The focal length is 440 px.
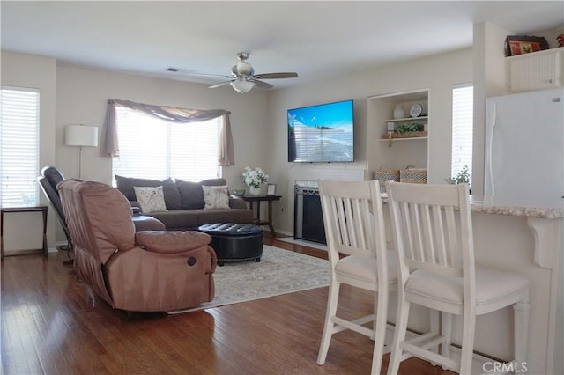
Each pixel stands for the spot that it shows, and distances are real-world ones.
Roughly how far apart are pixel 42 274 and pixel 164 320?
2.16 m

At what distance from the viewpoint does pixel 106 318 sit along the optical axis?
3338 mm

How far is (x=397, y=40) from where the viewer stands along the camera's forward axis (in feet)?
15.9

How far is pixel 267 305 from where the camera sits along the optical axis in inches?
148

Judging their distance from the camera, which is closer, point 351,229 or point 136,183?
point 351,229

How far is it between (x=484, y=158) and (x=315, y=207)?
10.3 ft

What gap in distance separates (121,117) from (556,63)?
18.9 ft

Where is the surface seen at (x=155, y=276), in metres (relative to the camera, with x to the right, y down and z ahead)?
(-0.95, 0.67, 3.31)

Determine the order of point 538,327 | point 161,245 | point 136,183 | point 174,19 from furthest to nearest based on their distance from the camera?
point 136,183, point 174,19, point 161,245, point 538,327

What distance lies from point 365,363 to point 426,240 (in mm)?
1013

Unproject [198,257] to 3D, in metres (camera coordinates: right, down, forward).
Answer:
(-0.66, 0.56, 3.50)

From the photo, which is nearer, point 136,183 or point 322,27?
point 322,27

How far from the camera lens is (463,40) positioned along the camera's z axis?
4867 mm

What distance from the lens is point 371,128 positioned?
20.8 feet

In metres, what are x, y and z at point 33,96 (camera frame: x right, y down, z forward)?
(-3.31, -1.22, 5.87)

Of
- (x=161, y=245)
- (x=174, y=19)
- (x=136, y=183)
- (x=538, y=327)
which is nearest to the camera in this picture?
(x=538, y=327)

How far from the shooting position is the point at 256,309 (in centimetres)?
365

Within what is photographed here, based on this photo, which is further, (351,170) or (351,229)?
(351,170)

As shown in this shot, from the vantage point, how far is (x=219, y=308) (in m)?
3.64

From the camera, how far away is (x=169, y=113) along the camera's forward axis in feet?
23.5

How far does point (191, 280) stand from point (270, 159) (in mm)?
5130

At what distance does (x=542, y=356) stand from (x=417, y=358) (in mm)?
758

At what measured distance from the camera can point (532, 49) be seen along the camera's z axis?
4.39 m
